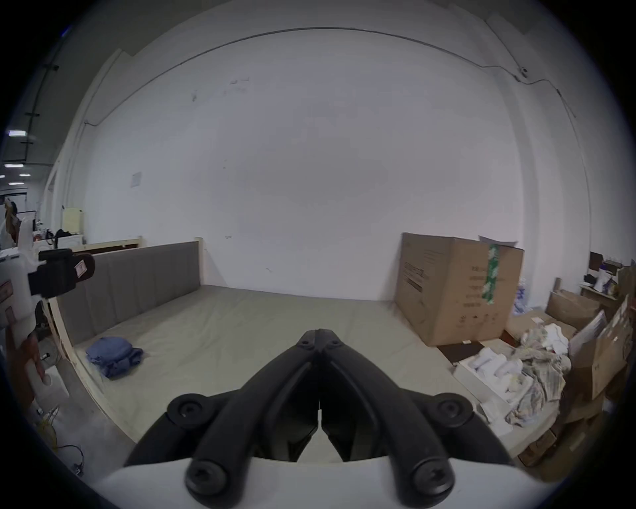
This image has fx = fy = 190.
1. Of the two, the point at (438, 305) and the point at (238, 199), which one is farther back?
the point at (238, 199)
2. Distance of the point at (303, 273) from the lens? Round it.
roughly 1.3 m
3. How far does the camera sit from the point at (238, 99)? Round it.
roughly 1.2 m
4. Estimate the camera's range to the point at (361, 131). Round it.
roughly 1.1 m
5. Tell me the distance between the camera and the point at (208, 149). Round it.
roughly 1.2 m
